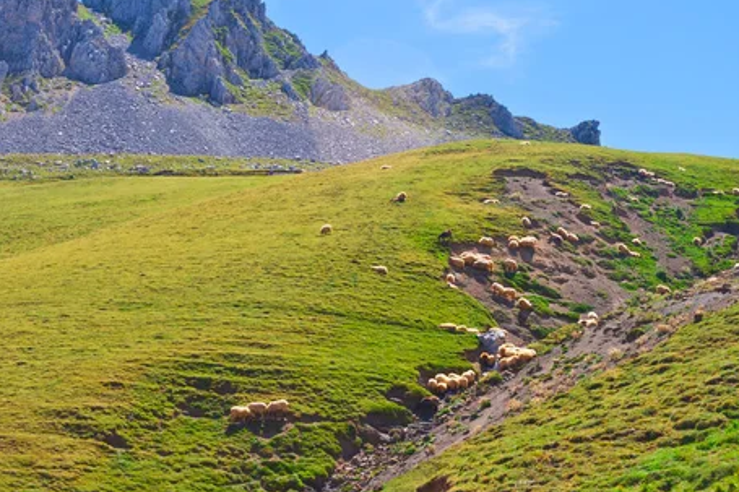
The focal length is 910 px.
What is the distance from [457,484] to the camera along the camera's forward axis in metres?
30.8

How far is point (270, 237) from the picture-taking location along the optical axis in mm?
79040

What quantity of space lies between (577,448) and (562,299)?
3859 centimetres

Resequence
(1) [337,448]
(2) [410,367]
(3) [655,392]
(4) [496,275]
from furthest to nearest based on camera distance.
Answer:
1. (4) [496,275]
2. (2) [410,367]
3. (1) [337,448]
4. (3) [655,392]

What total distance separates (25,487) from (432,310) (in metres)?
31.0

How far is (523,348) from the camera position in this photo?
56.6m

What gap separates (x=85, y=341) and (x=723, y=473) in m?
42.2

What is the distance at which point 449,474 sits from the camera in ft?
108

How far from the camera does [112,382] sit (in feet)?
160

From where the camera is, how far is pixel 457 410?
160 ft

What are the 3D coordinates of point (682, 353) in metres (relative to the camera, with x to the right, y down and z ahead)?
(13.69, 4.69, 40.25)

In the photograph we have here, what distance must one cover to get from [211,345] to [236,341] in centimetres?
149

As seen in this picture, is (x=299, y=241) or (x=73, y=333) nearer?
(x=73, y=333)

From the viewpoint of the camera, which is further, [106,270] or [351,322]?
[106,270]

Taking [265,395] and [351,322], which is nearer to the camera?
[265,395]

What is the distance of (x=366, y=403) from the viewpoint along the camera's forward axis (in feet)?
161

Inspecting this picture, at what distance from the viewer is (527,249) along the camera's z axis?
248ft

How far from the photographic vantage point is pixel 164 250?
3088 inches

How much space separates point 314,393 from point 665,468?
86.3ft

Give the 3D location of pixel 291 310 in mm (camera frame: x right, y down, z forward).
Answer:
(-5207, 4343, 60746)

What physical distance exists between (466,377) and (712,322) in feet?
47.1

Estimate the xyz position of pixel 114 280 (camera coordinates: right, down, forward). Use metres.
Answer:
(-19.68, 2.63, 69.83)

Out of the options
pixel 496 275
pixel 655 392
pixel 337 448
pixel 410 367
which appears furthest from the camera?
pixel 496 275
